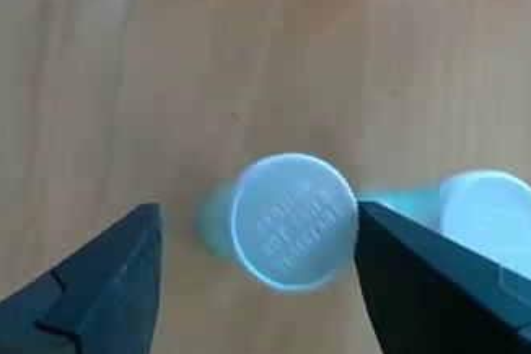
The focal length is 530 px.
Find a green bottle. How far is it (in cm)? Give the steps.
Position in the image: (292, 221)
Endpoints: (251, 274), (320, 158)
Size in the image = √((320 - 251)² + (274 - 158)²) = 135 px
True size ≈ 2.6 cm
Distance from the camera = focal length × true size / size in the image = 530 × 2.6 / 135 = 10.2 cm
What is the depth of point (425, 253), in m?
0.080
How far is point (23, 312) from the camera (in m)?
0.063
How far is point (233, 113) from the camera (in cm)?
16.7
